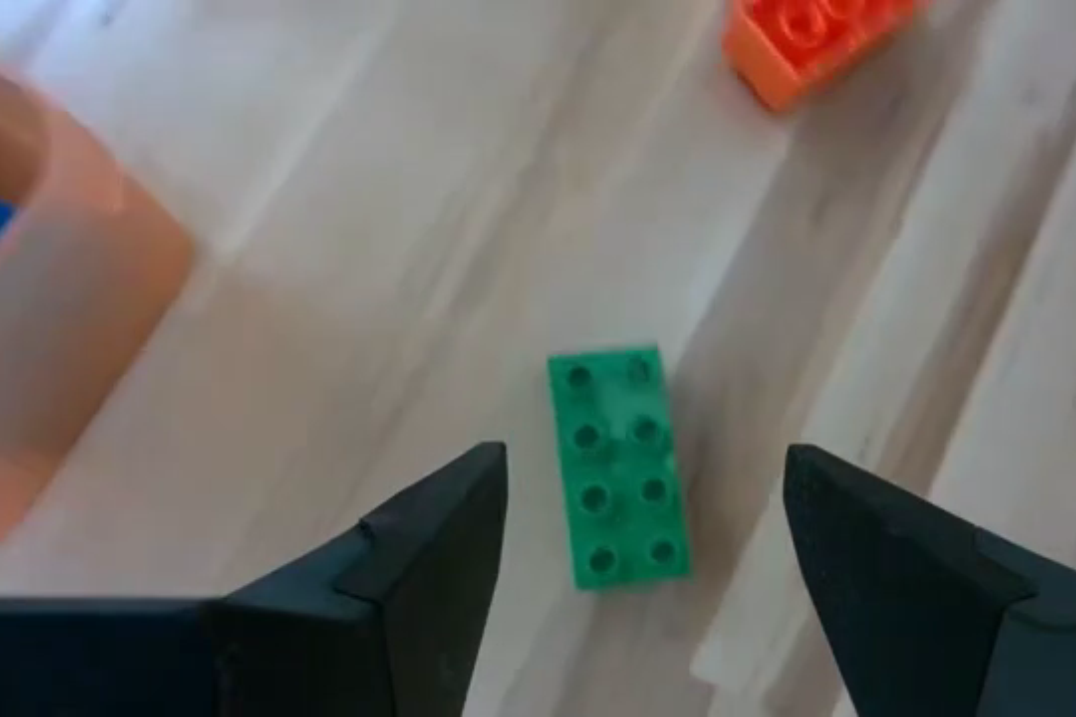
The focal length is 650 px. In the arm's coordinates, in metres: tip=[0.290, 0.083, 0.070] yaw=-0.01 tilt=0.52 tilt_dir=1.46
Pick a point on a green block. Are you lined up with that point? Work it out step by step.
Green block: pixel (622, 488)
Where the gripper would land: (623, 477)
Gap right in the image ≈ -0.001 m
Gap up in the image ≈ -0.003 m
Image right, in the arm's axes = (cos(yaw), sin(yaw)) = (cos(-0.01), sin(-0.01)) = (1.000, -0.010)
Image up, in the arm's axes = (-sin(yaw), cos(yaw)) = (0.010, 1.000)
Move = gap right × image right + gap up × image up = -0.001 × (1.000, -0.010) + (-0.003) × (0.010, 1.000) = (-0.001, -0.003) m
Goal = tip + move = (0.290, 0.083) + (-0.001, -0.003) = (0.289, 0.080) m
Distance to move = √((-0.001)² + (-0.003)²) = 0.003 m
Lined up (within 0.02 m)? 0.003 < 0.02, so yes
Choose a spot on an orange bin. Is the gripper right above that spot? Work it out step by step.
Orange bin: pixel (68, 287)
Where the gripper would land: (623, 477)
Gap right in the image ≈ -0.130 m
Gap up in the image ≈ 0.043 m
Image right, in the arm's axes = (cos(yaw), sin(yaw)) = (cos(-0.01), sin(-0.01)) = (1.000, -0.010)
Image up, in the arm's axes = (-sin(yaw), cos(yaw)) = (0.010, 1.000)
Move = gap right × image right + gap up × image up = -0.130 × (1.000, -0.010) + 0.043 × (0.010, 1.000) = (-0.130, 0.044) m
Goal = tip + move = (0.290, 0.083) + (-0.130, 0.044) = (0.160, 0.127) m
Distance to move = √((-0.130)² + 0.044²) = 0.137 m
Lined up (within 0.02 m)? 0.137 ≥ 0.02, so no
